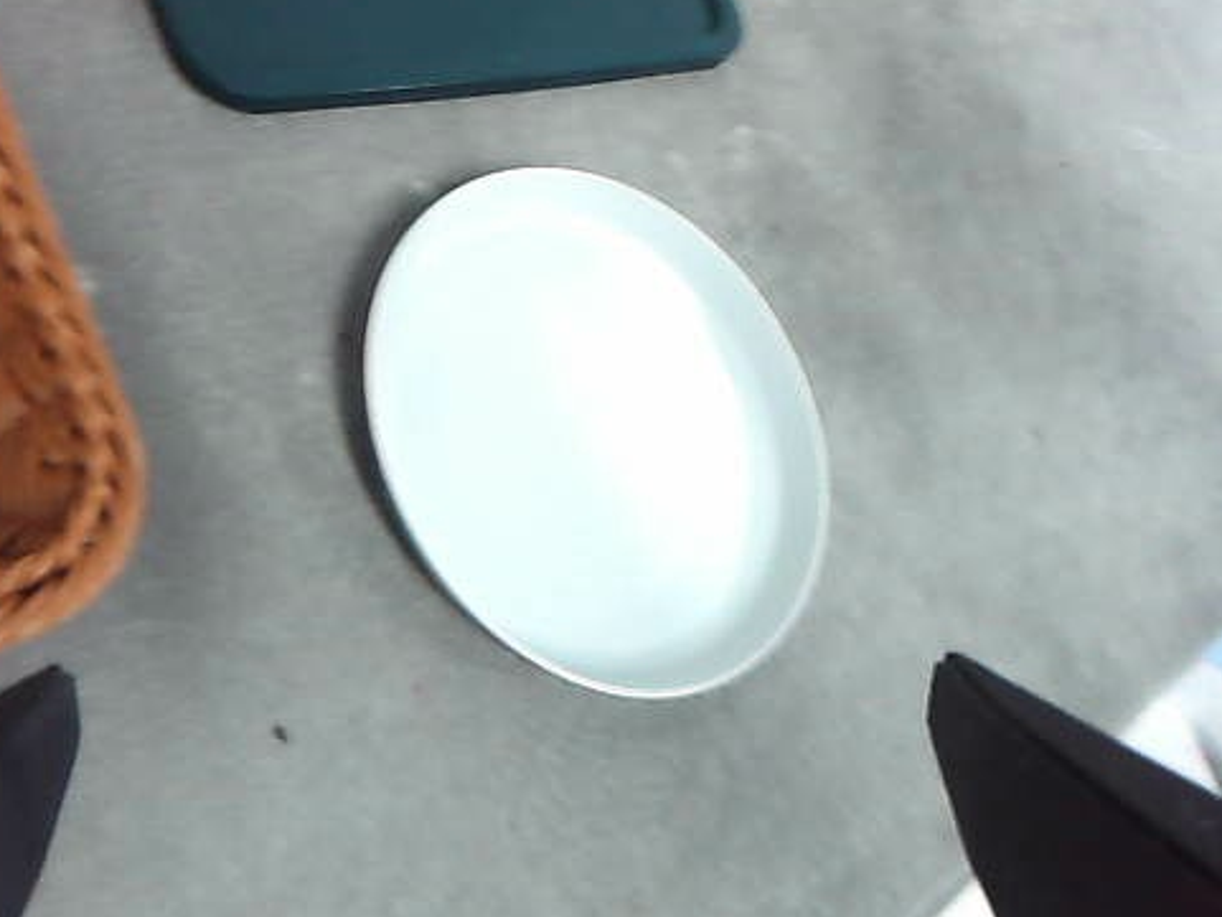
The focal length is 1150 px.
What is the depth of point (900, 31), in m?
0.608
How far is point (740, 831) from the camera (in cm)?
38.2
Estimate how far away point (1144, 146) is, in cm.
70.7
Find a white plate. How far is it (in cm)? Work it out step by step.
Pixel: (595, 415)
Edge pixels: (457, 189), (734, 674)
Span in pixels = sqrt((734 - 457)^2 + (674 - 189)^2) = 559 px
Actual span ≈ 18.9 cm
Depth = focal length * actual span / span in pixels = 1150 * 18.9 / 559 = 38.9 cm
